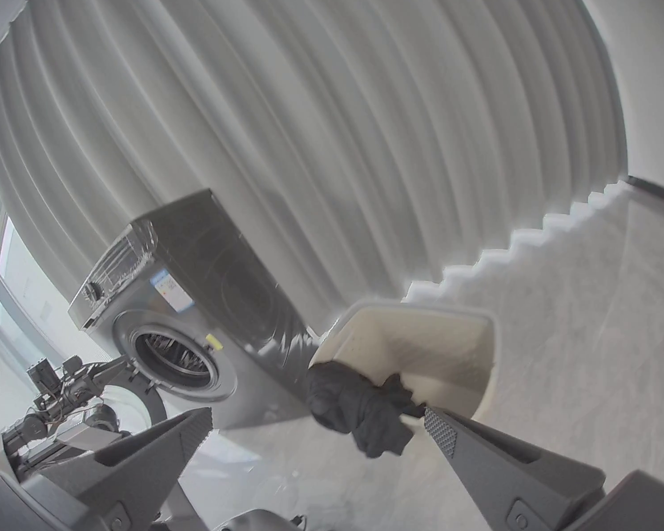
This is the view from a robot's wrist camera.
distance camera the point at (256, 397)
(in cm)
Looks like 67.7 cm.

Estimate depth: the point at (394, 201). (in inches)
Somewhere near 34.8 in.

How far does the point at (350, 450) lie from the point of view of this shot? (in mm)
It's 587 mm away.

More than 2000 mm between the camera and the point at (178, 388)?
no

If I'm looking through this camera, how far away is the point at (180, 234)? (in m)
It's roughly 0.530 m from the lens.

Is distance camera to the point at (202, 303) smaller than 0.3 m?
no

